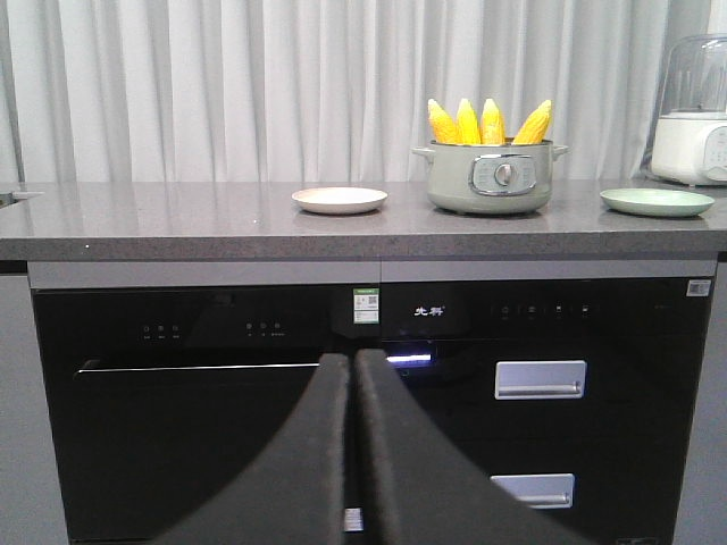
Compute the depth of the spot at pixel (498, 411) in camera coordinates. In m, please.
About 1.035 m.
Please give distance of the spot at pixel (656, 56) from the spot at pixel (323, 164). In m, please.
About 0.901 m.
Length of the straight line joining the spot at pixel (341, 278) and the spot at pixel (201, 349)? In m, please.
About 0.273 m.
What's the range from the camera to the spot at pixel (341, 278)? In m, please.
About 0.957 m.
